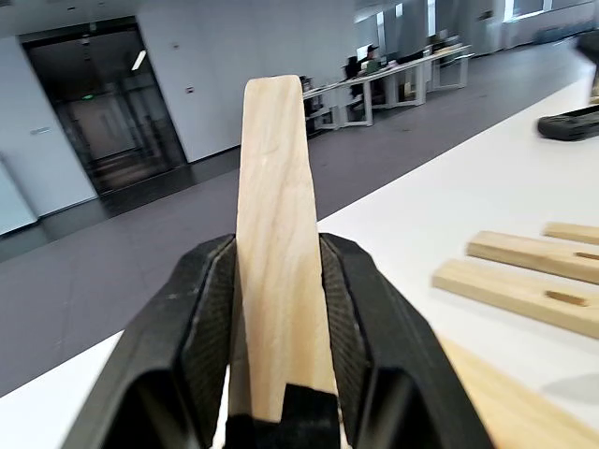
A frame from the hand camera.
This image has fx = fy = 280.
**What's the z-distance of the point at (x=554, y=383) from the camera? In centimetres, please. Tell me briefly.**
Close to 22.1 centimetres.

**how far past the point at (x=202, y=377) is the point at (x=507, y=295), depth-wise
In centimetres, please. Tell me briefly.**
22.4 centimetres, approximately.

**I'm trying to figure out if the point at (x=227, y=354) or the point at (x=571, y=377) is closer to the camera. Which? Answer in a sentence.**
Pretty sure it's the point at (x=227, y=354).

